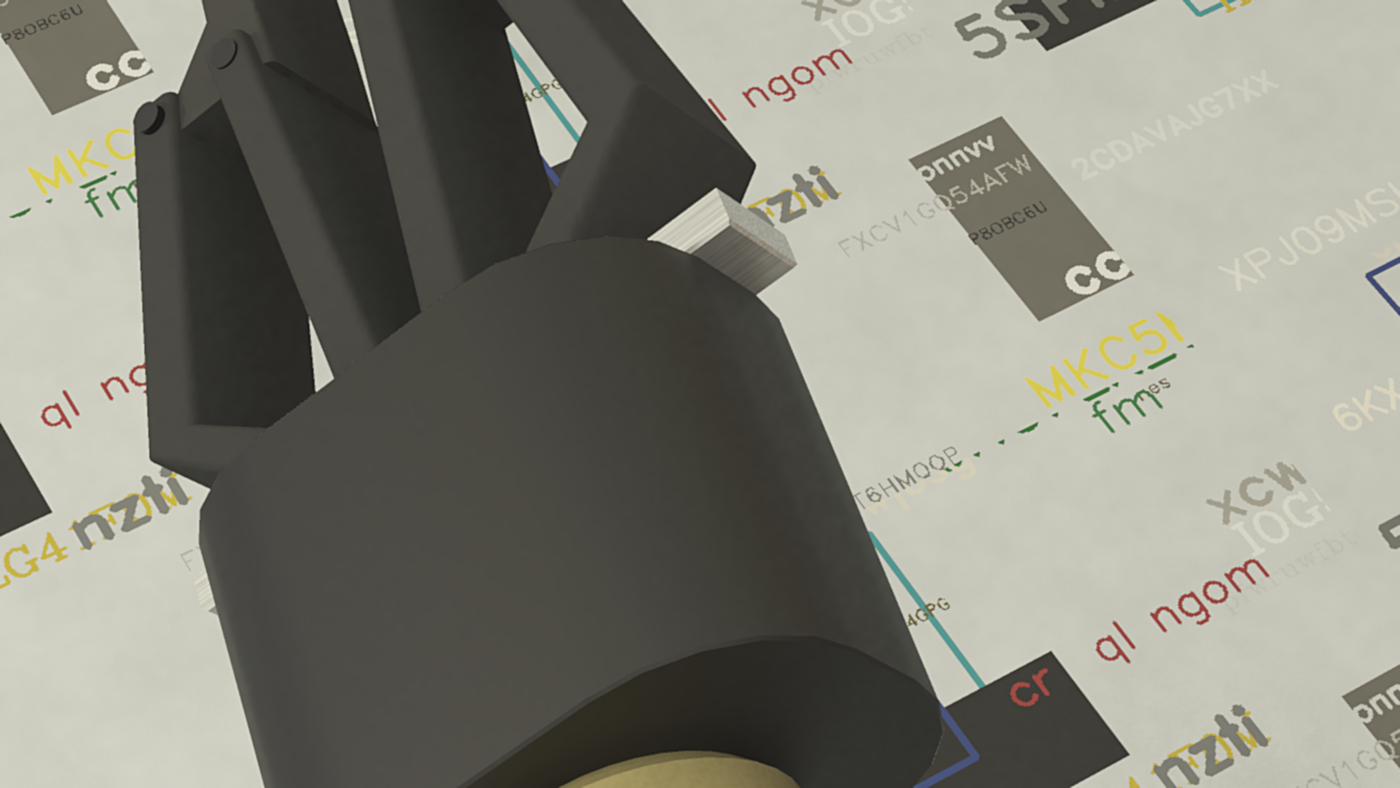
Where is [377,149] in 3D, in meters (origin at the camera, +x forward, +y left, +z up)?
(0.469, 0.046, 0.035)

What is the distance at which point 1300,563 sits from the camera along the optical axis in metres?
1.436

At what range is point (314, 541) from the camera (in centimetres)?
39.3

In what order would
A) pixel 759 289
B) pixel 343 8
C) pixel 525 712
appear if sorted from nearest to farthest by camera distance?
1. pixel 525 712
2. pixel 759 289
3. pixel 343 8

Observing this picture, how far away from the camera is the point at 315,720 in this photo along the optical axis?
15.10 inches

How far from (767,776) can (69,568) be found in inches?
42.72

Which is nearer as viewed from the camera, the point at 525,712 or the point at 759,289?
the point at 525,712

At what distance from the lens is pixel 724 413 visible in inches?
15.09

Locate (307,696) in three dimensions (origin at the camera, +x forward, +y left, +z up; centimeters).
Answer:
(38.6, 4.6, -3.5)

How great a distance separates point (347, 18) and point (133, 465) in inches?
10.71

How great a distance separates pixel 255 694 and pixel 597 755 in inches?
1.92

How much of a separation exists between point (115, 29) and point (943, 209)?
0.409 metres

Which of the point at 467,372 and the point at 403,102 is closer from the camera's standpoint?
the point at 467,372

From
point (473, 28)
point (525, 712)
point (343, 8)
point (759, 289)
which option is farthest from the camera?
point (343, 8)

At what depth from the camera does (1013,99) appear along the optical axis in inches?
62.30

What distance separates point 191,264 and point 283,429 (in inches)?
2.15

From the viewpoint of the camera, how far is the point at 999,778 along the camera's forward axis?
137.3 centimetres

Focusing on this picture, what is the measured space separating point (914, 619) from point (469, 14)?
97.7 centimetres

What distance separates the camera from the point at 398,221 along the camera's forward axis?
0.456m

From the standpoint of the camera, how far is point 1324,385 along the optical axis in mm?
1490

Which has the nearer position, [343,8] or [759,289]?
[759,289]

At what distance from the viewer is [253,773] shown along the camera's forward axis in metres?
1.369

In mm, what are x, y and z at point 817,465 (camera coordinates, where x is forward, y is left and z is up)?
(395, -14, -9)
